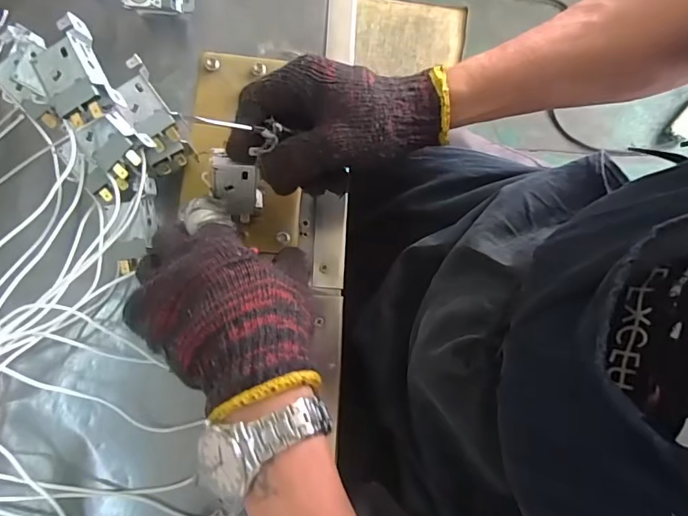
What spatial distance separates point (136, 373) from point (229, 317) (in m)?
0.15

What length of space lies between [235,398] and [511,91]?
0.845ft

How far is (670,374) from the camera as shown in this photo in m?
0.23

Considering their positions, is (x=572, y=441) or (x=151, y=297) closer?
(x=572, y=441)

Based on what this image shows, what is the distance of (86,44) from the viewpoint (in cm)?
29.3

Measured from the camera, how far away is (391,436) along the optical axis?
41.2cm

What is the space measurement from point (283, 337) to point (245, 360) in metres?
0.02

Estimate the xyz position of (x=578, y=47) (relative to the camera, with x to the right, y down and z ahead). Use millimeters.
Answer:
(149, -135, 304)

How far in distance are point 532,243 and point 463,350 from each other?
0.10 meters

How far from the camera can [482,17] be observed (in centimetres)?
129.7

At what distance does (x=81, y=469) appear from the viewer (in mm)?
342

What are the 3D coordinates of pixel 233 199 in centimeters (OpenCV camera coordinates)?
(-8.0, -4.3, 33.3)

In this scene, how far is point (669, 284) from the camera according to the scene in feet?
0.80

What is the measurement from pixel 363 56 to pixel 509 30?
41.1 centimetres

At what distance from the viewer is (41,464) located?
1.095ft

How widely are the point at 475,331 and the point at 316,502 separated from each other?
0.19m

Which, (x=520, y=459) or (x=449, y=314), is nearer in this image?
(x=520, y=459)

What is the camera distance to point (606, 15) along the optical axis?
0.30m

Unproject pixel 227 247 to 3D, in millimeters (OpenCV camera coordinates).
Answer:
(-71, -6, 280)

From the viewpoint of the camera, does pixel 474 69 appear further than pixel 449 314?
No

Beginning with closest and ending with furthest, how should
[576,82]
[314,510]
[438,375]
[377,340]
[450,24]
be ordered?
1. [314,510]
2. [576,82]
3. [438,375]
4. [377,340]
5. [450,24]

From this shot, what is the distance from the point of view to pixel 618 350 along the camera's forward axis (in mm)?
251

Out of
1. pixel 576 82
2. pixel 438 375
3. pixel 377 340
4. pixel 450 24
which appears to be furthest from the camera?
pixel 450 24
